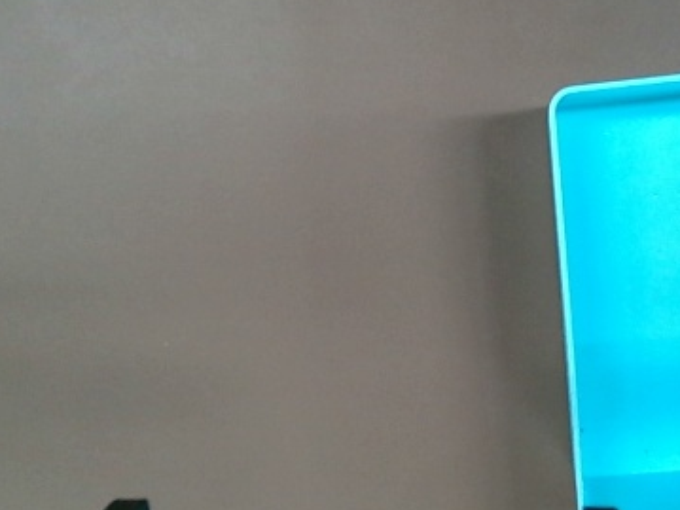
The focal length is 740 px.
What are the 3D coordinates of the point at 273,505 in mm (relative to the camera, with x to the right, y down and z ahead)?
(-52, 200, 596)

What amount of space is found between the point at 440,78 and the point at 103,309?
0.311 meters

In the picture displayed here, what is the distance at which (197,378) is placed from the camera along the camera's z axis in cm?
58.5

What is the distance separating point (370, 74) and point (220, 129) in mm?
117

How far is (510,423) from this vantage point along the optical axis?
56.0 centimetres

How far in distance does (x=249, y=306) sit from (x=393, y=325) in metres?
0.110

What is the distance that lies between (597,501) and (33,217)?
476 millimetres

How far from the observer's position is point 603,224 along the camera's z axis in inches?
20.58

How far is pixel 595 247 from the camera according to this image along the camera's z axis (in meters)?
0.527

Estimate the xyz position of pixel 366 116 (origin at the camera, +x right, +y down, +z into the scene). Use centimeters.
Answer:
(2.0, -10.0, 53.1)

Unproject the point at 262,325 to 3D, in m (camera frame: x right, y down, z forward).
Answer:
(-0.058, 0.053, 0.570)

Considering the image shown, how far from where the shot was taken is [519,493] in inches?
22.35

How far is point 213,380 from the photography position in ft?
1.915

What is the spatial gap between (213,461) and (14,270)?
0.699 feet

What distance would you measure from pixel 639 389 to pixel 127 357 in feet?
1.300

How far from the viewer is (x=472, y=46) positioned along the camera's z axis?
51.3cm

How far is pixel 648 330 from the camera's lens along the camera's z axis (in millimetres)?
534

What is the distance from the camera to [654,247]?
0.523m
